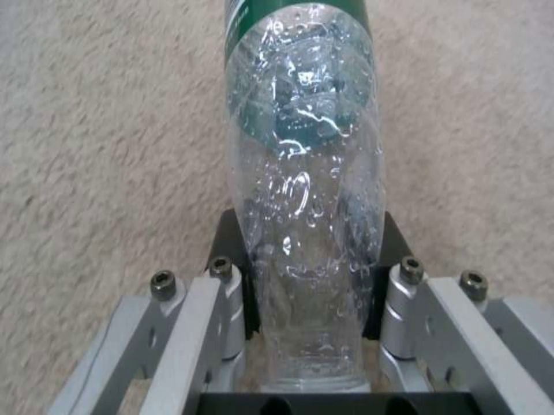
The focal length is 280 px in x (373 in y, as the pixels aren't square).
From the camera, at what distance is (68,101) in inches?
6.40

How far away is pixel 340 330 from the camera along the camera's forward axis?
9.4 cm

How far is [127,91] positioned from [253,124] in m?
0.114

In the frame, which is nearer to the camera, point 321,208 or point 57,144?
point 321,208

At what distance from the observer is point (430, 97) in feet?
0.596

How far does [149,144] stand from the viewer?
0.157 metres

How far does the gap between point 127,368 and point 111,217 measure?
0.092m

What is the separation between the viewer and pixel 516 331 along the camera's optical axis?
0.247 feet

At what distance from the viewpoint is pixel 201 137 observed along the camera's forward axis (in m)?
0.161

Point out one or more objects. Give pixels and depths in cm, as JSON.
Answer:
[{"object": "bottle", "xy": [302, 191], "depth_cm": 9.0}]

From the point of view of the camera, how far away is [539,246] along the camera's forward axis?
0.500ft

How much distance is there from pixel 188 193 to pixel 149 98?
5.5 cm

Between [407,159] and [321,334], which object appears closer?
[321,334]

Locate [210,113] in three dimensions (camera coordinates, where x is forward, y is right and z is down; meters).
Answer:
(0.167, -0.040, -0.042)

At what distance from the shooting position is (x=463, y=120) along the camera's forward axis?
6.98 inches

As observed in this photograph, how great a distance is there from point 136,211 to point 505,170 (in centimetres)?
20.9

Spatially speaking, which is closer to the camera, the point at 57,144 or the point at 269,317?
the point at 269,317

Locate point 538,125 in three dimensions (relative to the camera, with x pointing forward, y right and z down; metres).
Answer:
(0.179, 0.165, -0.040)
